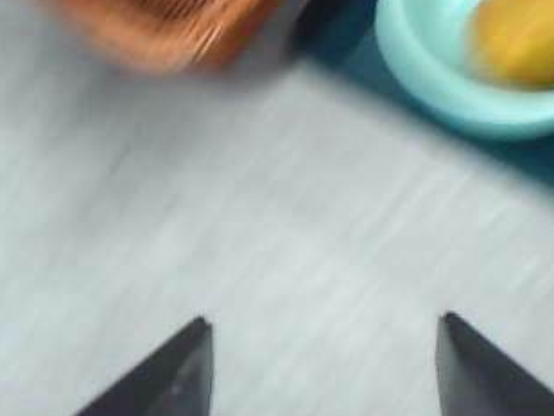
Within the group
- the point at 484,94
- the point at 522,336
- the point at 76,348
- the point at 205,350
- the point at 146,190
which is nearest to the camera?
the point at 205,350

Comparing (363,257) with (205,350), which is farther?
(363,257)

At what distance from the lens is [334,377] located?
36.0cm

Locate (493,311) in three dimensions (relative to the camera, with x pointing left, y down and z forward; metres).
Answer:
(-0.095, 0.045, 0.354)

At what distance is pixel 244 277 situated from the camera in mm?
390

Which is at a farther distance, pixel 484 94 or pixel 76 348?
pixel 76 348

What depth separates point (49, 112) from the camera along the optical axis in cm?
46.1

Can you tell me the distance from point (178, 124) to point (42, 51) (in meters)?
0.108

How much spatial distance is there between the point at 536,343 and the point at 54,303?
0.230 m

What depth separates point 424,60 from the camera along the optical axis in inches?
14.34

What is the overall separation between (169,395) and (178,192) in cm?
32.3

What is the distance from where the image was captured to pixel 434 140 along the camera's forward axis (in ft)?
1.291

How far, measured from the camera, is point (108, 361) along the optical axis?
15.39 inches

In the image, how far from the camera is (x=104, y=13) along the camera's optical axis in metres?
0.400

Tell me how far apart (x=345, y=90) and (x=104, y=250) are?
0.483 ft

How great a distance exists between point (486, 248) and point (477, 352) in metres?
0.268

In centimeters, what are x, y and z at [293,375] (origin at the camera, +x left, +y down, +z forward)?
(-0.7, 7.4, 36.5)

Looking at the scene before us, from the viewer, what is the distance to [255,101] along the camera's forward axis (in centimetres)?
42.9

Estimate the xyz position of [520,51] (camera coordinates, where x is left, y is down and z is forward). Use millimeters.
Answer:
(-108, -70, 351)

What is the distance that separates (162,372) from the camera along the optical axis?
105mm

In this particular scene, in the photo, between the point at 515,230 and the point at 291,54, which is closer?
the point at 515,230

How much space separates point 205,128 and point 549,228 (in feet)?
0.600

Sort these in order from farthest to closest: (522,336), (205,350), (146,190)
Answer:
(146,190), (522,336), (205,350)
